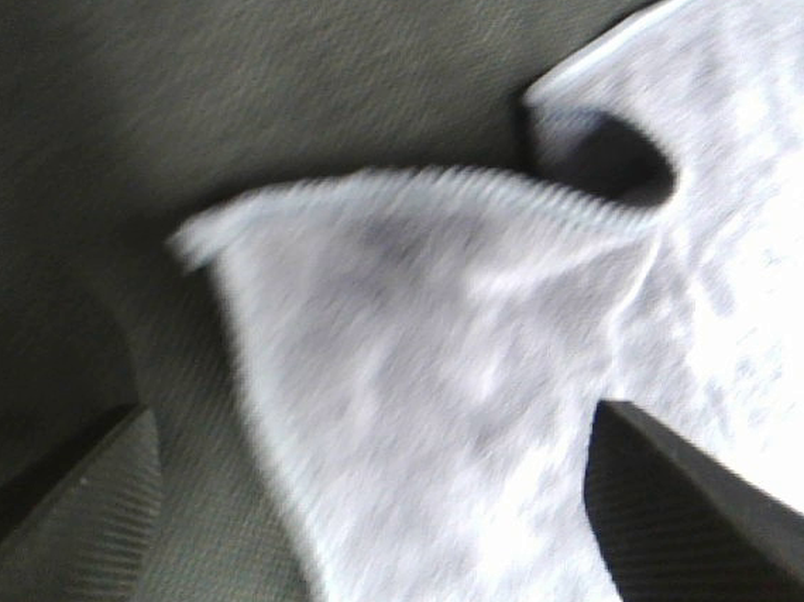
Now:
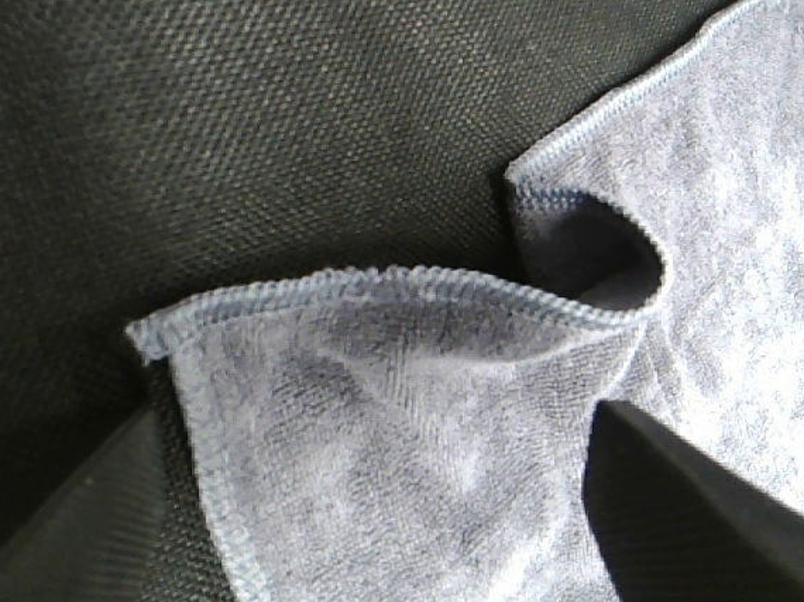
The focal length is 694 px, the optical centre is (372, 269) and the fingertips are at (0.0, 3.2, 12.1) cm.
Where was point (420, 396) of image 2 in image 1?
[445, 305]
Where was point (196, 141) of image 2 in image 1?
[234, 54]
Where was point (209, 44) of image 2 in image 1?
out of view
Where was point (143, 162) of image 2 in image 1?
[186, 74]
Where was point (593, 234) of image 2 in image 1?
[611, 152]
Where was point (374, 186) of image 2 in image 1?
[401, 104]
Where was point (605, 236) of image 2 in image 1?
[624, 152]
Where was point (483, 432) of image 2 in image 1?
[501, 344]
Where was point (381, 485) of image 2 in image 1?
[404, 389]
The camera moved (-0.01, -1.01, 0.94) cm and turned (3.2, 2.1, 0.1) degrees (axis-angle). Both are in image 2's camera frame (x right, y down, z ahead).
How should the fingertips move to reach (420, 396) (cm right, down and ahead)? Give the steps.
Match in image 1: (445, 305)
Lens distortion: small
Corrected for the turn = (445, 305) rotated by (-3.2, -2.1, -0.1) degrees = (420, 344)
Parallax in y = 344 - 396 = -52 px
Pixels from centre = 344 - 269 = 75 px
Depth = (focal length * move down - pixels from centre * move ahead) / parallax = (694 * (-1.01) - 75 * 0.94) / (-52) = (-700.94 - 70.5) / (-52) = -771.44 / (-52) = 14.8 cm
Right of the camera = (x - centre x) * depth / focal length = (420 - 372) * 14.8 / 694 = 1.0 cm
Down from the camera = (y - centre y) * depth / focal length = (396 - 269) * 14.8 / 694 = 2.7 cm
Offset = (right, down, depth) - fingertips = (1.0, 2.7, 14.8) - (0.0, 3.2, 12.1) = (1.0, -0.5, 2.7) cm
Between the fingers? no
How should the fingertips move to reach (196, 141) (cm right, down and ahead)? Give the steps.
Match in image 1: (234, 54)
Lens distortion: small
Corrected for the turn = (234, 54) rotated by (-3.2, -2.1, -0.1) degrees = (209, 95)
Parallax in y = 95 - 141 = -46 px
Pixels from centre = 95 - 269 = -174 px
Depth = (focal length * move down - pixels from centre * move ahead) / parallax = (694 * (-1.01) - (-174) * 0.94) / (-46) = (-700.94 - (-163.56)) / (-46) = -537.38 / (-46) = 11.7 cm
Right of the camera = (x - centre x) * depth / focal length = (196 - 372) * 11.7 / 694 = -3.0 cm
Down from the camera = (y - centre y) * depth / focal length = (141 - 269) * 11.7 / 694 = -2.2 cm
Offset = (right, down, depth) - fingertips = (-3.0, -2.2, 11.7) - (0.0, 3.2, 12.1) = (-3.0, -5.4, -0.4) cm
Between the fingers? no
